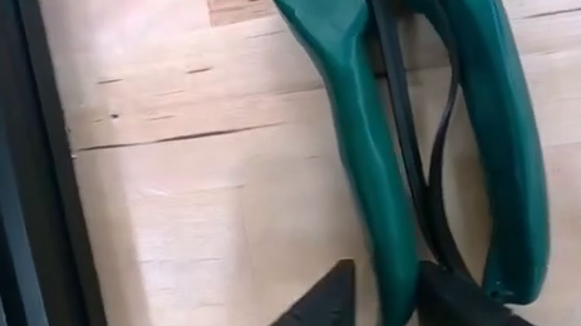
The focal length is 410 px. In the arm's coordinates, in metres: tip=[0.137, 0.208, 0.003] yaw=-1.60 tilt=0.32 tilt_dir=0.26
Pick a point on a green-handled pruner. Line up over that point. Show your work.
Green-handled pruner: pixel (335, 15)
Where the gripper would land: (385, 286)
Error right in the picture ≈ -0.011 m
Error up in the picture ≈ 0.065 m
Picture right, in the arm's axes = (cos(yaw), sin(yaw)) = (cos(-1.60), sin(-1.60)) = (-0.029, -1.000)
Picture up, in the arm's axes = (-sin(yaw), cos(yaw)) = (1.000, -0.029)
Move = error right × picture right + error up × picture up = -0.011 × (-0.029, -1.000) + 0.065 × (1.000, -0.029) = (0.065, 0.009) m
Target = tip + move = (0.137, 0.208) + (0.065, 0.009) = (0.202, 0.217) m
Distance to move = √(0.065² + 0.009²) = 0.066 m
Lined up before the move (within 0.02 m)? 0.066 ≥ 0.02, so no
